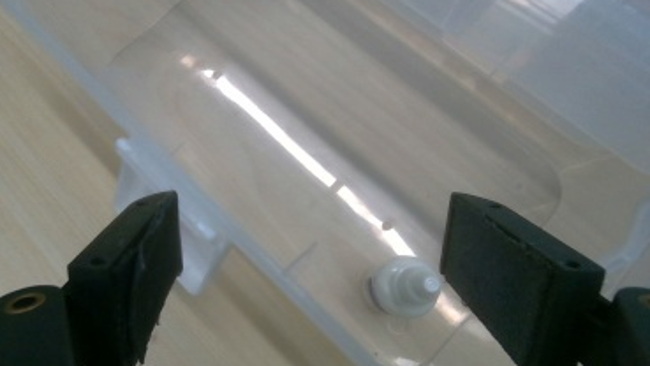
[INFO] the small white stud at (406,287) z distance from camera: 23.9 cm
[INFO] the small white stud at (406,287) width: 4.3 cm
